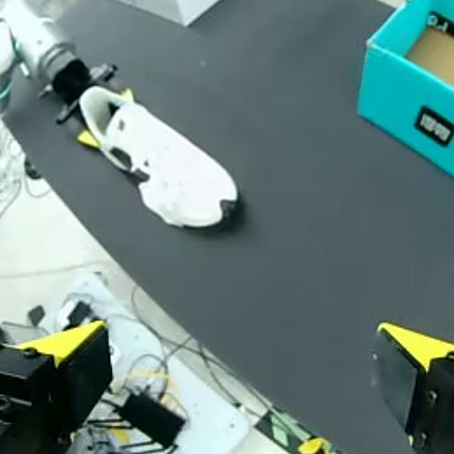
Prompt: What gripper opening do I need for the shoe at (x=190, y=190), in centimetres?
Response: 8.7cm, roughly.

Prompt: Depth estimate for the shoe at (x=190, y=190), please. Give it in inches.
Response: The shoe at (x=190, y=190) sits about 19.0in away.

